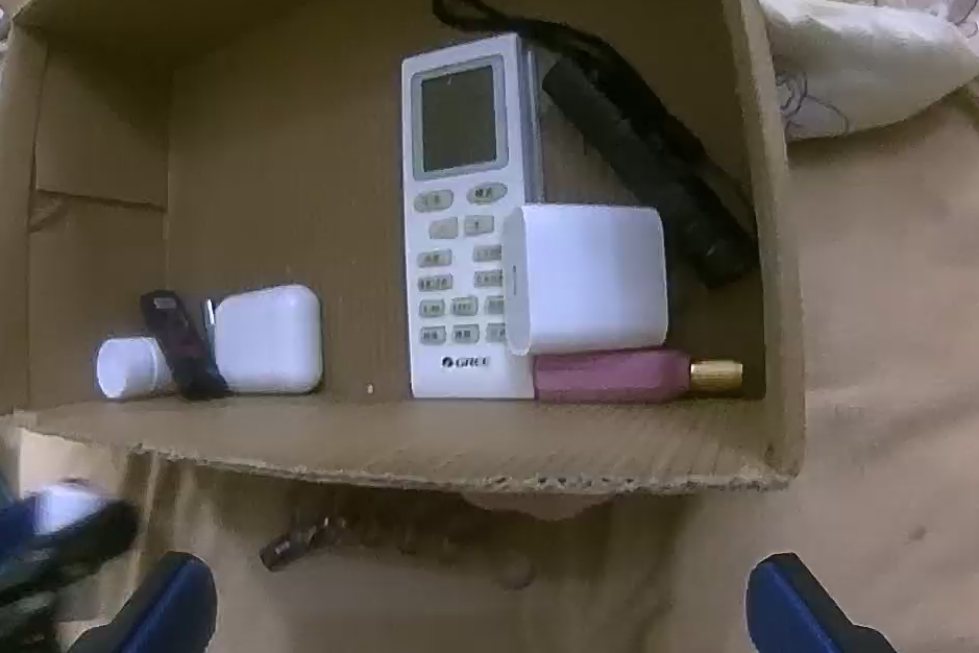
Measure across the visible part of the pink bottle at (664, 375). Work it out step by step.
Real size ≈ 6.1 cm
Edge pixels: (534, 382), (744, 371)
Size in the image = √((744 - 534)² + (382 - 371)²) = 210 px
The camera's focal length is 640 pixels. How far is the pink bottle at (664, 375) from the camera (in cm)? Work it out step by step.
Distance = focal length × real size / size in the image = 640 × 6.1 / 210 = 18.6 cm
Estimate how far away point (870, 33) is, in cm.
13.8
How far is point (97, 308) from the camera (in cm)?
25.3
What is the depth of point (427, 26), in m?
0.218
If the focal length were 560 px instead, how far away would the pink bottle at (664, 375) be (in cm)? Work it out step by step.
Distance = focal length × real size / size in the image = 560 × 6.1 / 210 = 16.3 cm
